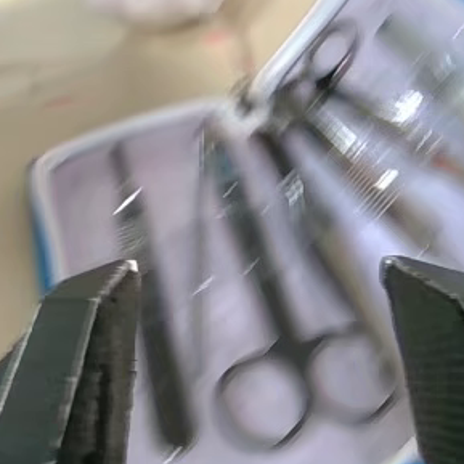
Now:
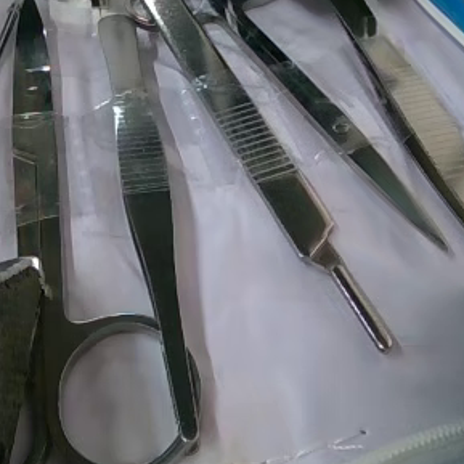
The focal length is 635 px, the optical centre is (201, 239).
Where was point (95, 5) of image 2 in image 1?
[244, 110]
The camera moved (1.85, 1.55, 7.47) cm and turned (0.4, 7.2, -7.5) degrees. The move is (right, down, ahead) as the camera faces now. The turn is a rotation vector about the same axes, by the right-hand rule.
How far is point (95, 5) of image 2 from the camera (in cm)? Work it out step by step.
Same point in image 1: (244, 110)
Lens distortion: small
Corrected for the turn = (244, 110) rotated by (-0.4, -7.2, 7.5) degrees = (180, 116)
Parallax in y = 116 - 5 = 111 px
Pixels from centre = 116 - 239 = -123 px
Depth = (focal length × move down - pixels from centre × move ahead) / parallax = (635 × 1.55 - (-123) × 7.47) / 111 = (984.25 - (-918.81)) / 111 = 1903.06 / 111 = 17.1 cm
